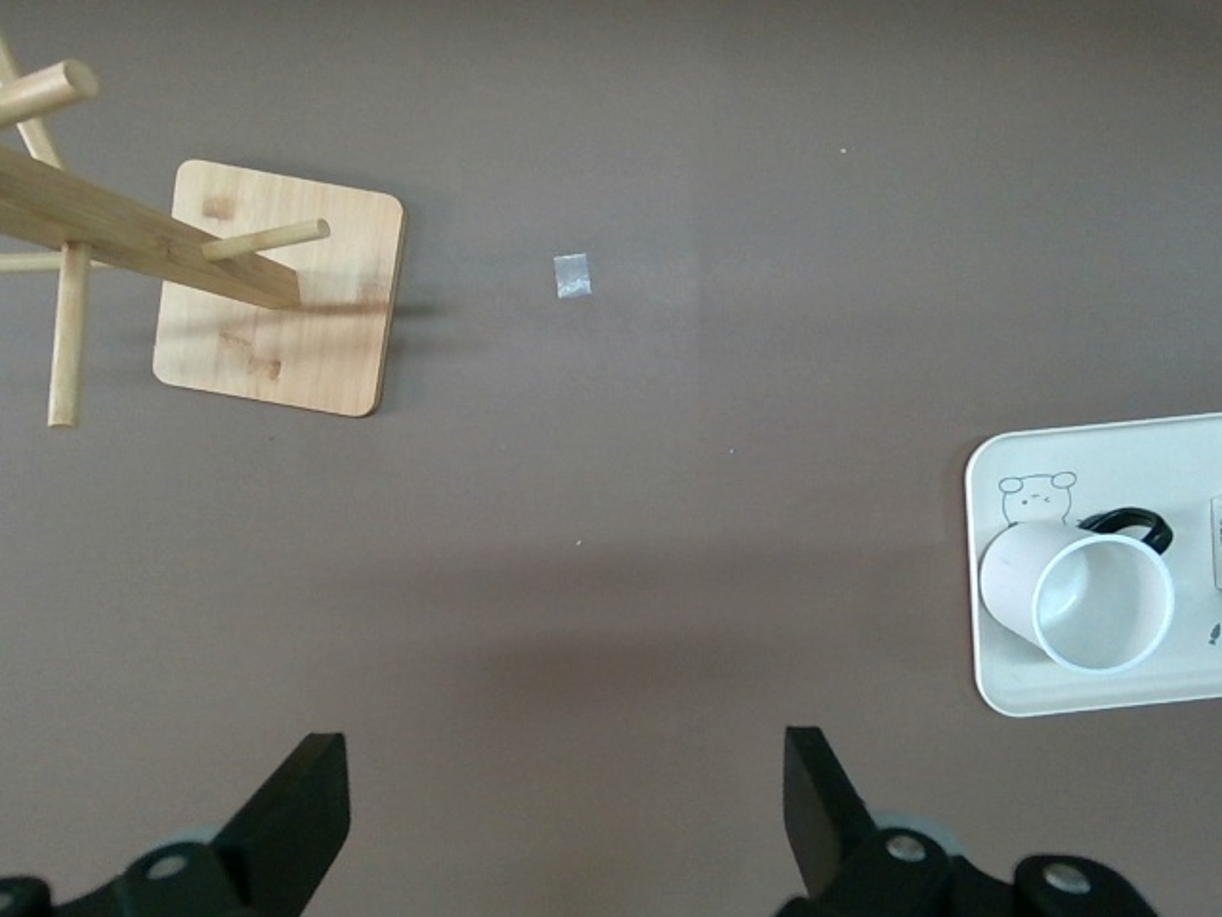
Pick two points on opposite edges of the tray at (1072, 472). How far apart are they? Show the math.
Real size ~ 22.0 cm
Edge pixels: (1091, 427), (1107, 707)
Size in the image = sqrt((1107 - 1091)**2 + (707 - 427)**2) = 280 px
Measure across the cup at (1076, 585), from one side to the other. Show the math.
Real size ~ 9.5 cm
Edge pixels: (1074, 528), (1079, 671)
Size in the image = sqrt((1079 - 1074)**2 + (671 - 528)**2) = 143 px
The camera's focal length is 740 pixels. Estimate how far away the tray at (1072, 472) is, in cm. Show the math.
Distance from the camera = focal length * real size / size in the image = 740 * 22.0 / 280 = 58.1 cm
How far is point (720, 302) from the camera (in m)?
0.538
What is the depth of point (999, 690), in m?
0.567
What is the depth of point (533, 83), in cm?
52.1
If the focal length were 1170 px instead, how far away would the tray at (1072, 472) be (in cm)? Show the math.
Distance from the camera = focal length * real size / size in the image = 1170 * 22.0 / 280 = 91.9 cm
